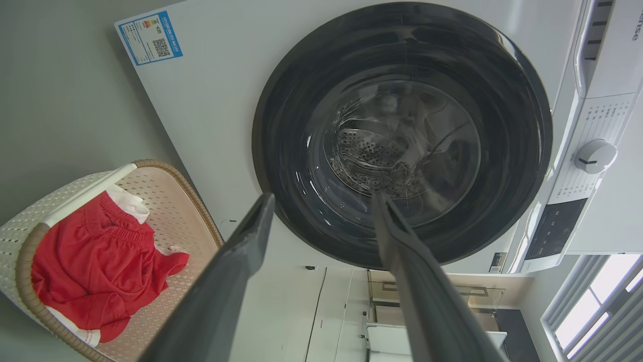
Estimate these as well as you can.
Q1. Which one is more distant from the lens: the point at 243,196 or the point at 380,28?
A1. the point at 243,196

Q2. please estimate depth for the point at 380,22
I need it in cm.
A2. ~32.2 cm

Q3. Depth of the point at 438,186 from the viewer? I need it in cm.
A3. ~46.3 cm

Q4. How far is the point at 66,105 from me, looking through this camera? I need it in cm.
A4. ~37.1 cm

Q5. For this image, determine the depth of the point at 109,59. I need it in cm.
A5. ~43.6 cm

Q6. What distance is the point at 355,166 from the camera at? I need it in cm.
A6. ~50.8 cm

